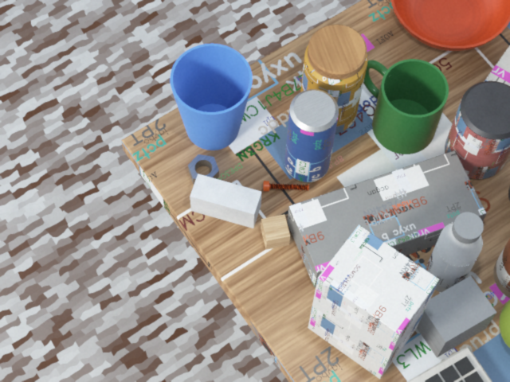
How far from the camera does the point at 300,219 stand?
125.2 cm

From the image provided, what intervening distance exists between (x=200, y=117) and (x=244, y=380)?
2.743ft

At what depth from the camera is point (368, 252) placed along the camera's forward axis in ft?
3.67

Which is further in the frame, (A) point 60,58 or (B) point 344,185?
(A) point 60,58

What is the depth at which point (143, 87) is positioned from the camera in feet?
7.26

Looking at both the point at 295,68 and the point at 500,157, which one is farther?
the point at 295,68

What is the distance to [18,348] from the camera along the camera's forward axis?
6.521 feet

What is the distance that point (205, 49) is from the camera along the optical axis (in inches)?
50.21

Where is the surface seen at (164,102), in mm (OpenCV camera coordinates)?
(-176, -173, 2201)

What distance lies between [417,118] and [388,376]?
28.8cm

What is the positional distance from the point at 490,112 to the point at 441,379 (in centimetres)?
29.6

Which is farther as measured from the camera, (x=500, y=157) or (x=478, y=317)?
(x=500, y=157)

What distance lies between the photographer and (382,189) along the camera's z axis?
1270mm

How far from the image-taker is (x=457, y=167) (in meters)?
1.28

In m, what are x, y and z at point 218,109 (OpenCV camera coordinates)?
(-0.044, -0.098, 1.360)

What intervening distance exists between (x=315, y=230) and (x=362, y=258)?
0.458 ft

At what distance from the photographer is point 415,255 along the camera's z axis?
1.29 metres
